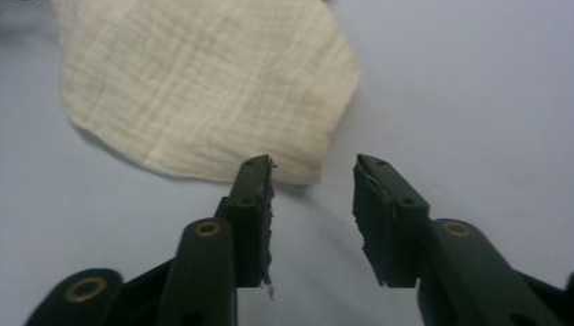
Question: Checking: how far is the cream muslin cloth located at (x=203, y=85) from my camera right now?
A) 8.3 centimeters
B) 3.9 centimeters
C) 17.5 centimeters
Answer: C

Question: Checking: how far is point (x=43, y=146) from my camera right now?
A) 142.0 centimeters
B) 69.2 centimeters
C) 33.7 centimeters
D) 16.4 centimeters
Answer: D

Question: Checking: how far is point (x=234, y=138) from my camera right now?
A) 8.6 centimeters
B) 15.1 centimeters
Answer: B

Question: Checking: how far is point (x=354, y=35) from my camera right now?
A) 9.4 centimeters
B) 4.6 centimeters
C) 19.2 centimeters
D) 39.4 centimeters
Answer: C

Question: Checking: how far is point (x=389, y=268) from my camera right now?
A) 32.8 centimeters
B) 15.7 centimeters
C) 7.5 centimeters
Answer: C

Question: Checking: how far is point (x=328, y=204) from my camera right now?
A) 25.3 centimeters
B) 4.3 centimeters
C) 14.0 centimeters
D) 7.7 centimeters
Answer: C

